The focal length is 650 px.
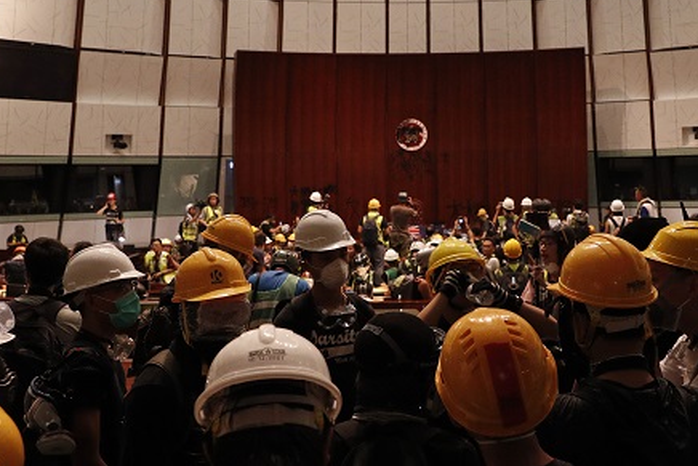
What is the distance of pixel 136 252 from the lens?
587 inches

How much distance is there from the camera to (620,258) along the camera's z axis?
1858 mm

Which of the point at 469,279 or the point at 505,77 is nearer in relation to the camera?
the point at 469,279

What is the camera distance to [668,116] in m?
14.9

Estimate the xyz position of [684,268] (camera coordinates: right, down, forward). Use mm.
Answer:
(1139, 120, 2113)

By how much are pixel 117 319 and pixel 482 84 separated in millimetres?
14786

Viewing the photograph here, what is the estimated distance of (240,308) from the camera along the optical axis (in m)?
2.42

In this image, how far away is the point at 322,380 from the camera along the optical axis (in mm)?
1184

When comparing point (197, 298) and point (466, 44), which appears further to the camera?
point (466, 44)

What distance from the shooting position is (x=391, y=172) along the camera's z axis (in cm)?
1644

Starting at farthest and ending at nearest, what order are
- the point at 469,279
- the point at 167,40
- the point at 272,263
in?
the point at 167,40, the point at 272,263, the point at 469,279

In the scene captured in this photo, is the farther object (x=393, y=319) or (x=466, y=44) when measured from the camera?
(x=466, y=44)

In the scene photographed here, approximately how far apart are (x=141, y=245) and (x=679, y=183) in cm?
1293

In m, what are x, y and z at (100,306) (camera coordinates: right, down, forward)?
(-0.92, 0.27, 2.50)

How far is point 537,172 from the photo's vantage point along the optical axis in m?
15.9

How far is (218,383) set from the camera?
116 centimetres

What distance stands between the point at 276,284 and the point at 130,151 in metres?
12.8

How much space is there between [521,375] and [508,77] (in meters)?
15.6

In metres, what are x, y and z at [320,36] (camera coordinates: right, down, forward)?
(-0.70, -5.09, 16.53)

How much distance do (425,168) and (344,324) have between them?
13.8 m

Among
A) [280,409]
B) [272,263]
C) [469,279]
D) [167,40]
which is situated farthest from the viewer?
[167,40]

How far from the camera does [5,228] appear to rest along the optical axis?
46.7ft

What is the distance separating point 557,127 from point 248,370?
15.8 metres
